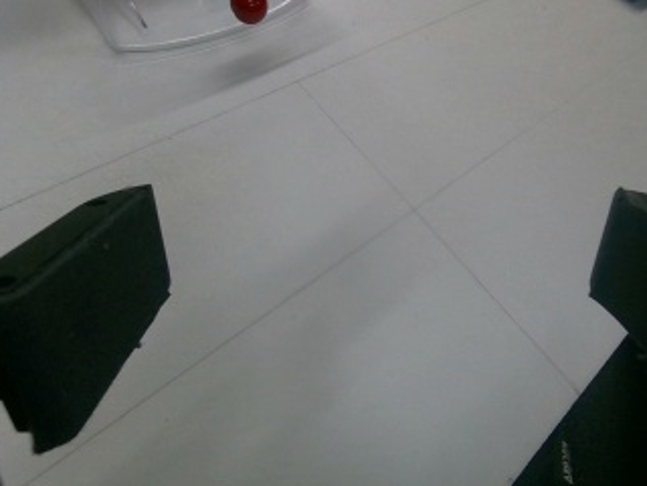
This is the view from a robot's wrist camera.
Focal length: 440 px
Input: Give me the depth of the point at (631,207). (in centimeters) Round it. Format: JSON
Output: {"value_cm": 7}
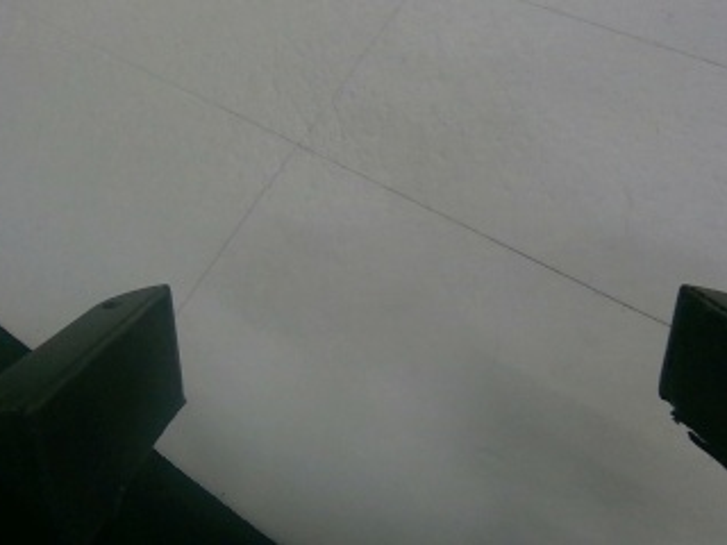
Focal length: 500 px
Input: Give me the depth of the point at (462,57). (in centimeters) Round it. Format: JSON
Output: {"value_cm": 18}
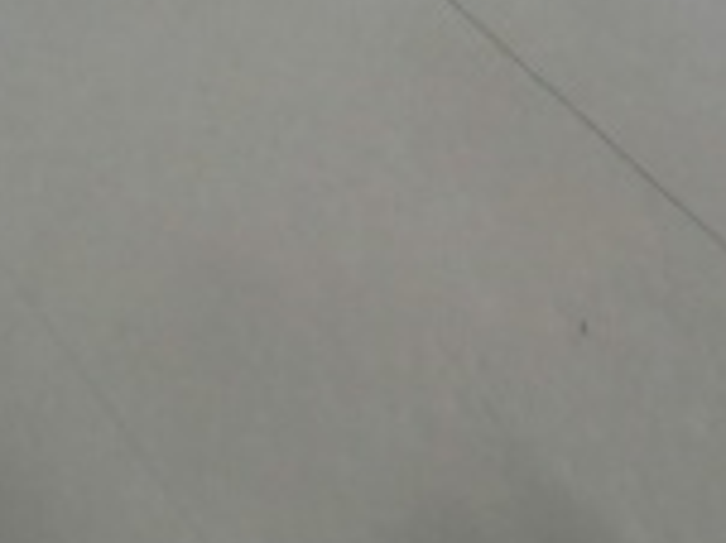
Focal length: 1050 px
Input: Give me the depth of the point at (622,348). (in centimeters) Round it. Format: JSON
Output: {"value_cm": 16}
